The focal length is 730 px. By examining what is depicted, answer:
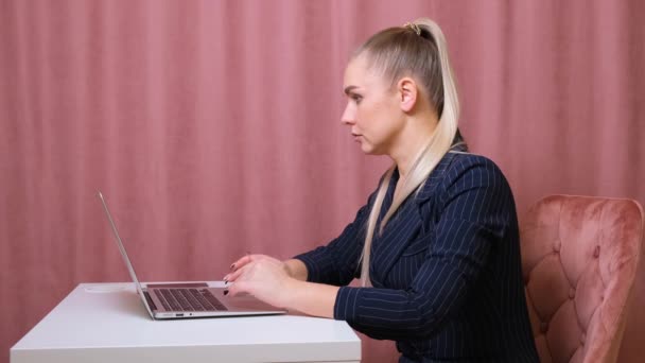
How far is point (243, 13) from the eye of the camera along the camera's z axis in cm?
211

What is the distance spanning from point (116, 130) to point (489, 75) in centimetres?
110

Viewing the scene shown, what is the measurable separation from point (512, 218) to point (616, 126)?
3.34 feet

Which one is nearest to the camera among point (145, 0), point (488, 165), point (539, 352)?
point (488, 165)

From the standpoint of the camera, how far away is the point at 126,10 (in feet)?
6.86

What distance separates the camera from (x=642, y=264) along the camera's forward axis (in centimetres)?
214

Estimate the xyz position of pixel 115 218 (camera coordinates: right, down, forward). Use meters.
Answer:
(-0.60, 0.11, 2.10)

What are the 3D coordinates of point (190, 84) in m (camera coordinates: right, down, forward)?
(-0.38, -0.28, 2.11)

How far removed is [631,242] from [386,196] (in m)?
0.51

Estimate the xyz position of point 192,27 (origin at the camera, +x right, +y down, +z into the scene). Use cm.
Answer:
(-38, -45, 211)

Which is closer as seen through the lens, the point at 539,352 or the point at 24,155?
the point at 539,352

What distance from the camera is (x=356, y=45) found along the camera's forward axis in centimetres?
212

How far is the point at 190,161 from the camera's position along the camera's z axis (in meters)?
2.12

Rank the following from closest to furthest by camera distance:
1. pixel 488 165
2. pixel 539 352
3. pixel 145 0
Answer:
pixel 488 165
pixel 539 352
pixel 145 0

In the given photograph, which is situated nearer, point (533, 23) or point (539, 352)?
point (539, 352)

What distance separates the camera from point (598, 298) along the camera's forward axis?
4.34ft

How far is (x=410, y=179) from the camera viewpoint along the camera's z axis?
4.69ft

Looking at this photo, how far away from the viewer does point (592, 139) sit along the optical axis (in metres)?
2.19

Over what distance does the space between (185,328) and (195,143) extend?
1087 millimetres

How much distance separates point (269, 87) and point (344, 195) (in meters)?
0.38

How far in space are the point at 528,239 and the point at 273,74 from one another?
2.98 feet

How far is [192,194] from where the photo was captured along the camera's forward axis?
6.95 ft
